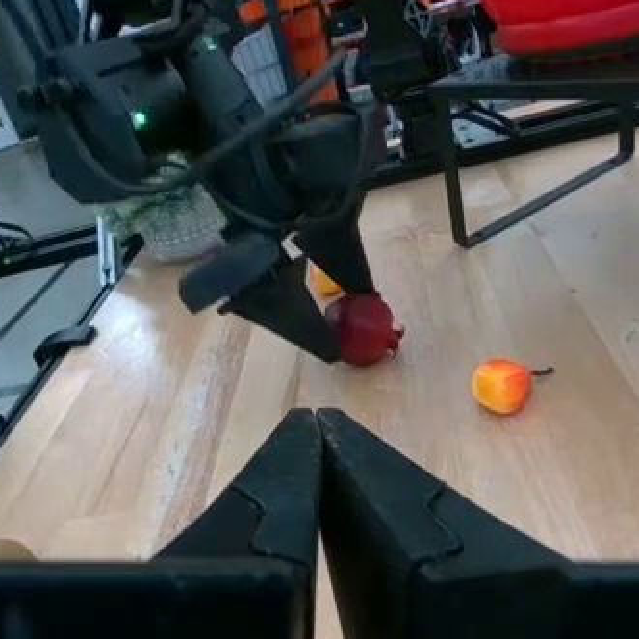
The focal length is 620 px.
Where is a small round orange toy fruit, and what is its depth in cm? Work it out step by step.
Position in the image: (503, 382)
Edges: (505, 412), (515, 361)
Span in pixels = sqrt((515 - 505)^2 + (412 - 361)^2) = 52 px
True span ≈ 2.8 cm
Distance = focal length * true span / span in pixels = 620 * 2.8 / 52 = 33.4 cm
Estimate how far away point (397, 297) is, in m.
0.485
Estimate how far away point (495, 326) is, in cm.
41.4
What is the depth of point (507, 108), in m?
0.734
